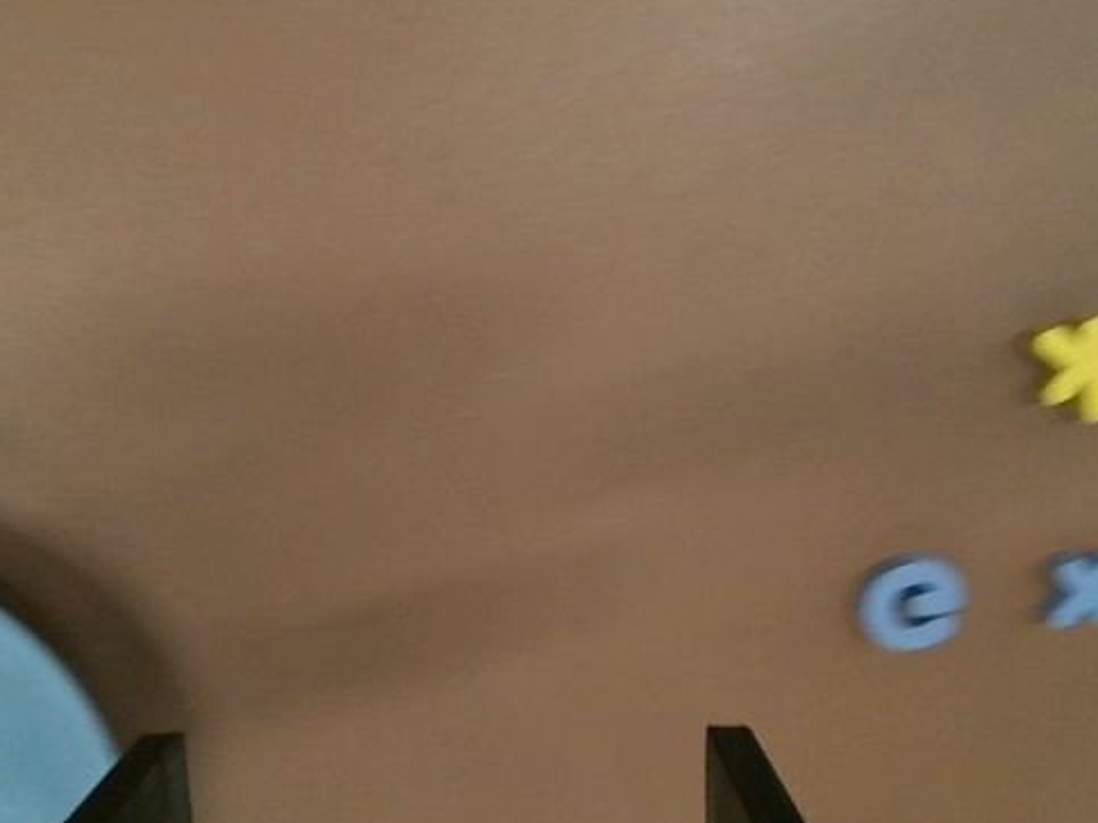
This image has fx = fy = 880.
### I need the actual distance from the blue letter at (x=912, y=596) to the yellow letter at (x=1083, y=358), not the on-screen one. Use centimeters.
9.1 centimeters

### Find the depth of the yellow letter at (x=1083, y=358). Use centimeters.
26.8 centimeters, roughly.

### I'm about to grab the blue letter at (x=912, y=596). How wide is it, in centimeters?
My estimate is 3.4 centimeters.

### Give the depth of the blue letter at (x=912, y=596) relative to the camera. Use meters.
I'd say 0.288 meters.

